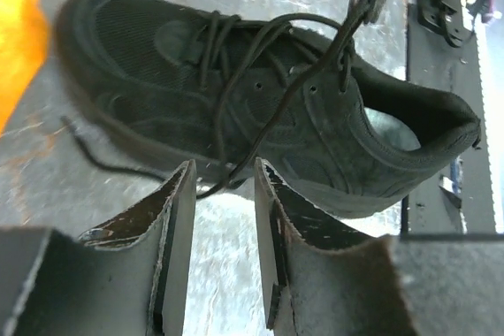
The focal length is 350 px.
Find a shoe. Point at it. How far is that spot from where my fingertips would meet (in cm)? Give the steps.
Where the fingertips would meet: pixel (224, 168), depth: about 14.9 cm
Shoe: pixel (183, 83), depth: about 19.9 cm
Forward = object depth - fingertip depth = 19.9 - 14.9 = 5.0 cm
Right of the fingertips: about -2.4 cm
Down from the fingertips: about -4.2 cm
Straight-line distance = sqrt(forward^2 + right^2 + down^2) = sqrt(5.0^2 + (-2.4)^2 + (-4.2)^2) = 7.0 cm
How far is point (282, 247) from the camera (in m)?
0.076
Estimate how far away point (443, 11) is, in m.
0.429
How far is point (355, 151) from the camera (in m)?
0.206
